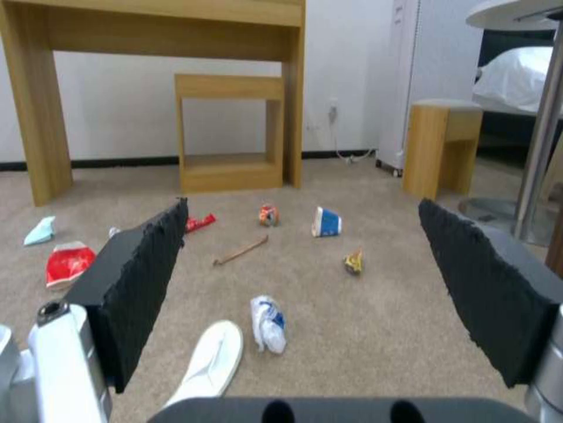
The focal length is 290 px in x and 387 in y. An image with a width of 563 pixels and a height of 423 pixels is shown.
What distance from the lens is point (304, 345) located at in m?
0.69

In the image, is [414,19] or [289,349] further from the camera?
[414,19]

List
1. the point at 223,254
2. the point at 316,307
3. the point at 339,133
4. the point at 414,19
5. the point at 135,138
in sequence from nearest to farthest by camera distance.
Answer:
1. the point at 316,307
2. the point at 223,254
3. the point at 414,19
4. the point at 135,138
5. the point at 339,133

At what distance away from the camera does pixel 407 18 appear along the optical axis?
1.79 m

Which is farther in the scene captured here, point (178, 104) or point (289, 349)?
point (178, 104)

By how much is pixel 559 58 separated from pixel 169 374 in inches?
68.29

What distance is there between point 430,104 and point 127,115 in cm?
194.0

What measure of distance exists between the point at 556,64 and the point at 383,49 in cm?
129.3

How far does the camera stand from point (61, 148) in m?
1.57

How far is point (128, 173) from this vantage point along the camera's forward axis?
73.76 inches

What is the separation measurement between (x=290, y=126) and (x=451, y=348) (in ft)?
4.04

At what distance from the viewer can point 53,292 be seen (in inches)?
32.48

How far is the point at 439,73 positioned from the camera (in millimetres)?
1840

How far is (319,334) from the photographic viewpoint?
0.73 metres

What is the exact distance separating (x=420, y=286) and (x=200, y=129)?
66.90 inches

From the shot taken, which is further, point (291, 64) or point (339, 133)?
point (339, 133)

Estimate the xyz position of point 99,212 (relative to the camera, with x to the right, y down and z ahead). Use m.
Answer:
(-0.859, 0.005, 1.307)

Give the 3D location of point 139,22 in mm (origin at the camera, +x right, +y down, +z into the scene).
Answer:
(-769, -763, 1498)

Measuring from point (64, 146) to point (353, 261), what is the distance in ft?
5.50

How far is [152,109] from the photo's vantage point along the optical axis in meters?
1.97

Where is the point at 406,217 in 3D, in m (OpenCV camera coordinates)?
(0.610, 0.022, 1.385)

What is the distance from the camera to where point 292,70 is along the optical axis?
1.60m

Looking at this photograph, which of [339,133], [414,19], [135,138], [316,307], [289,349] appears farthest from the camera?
[339,133]
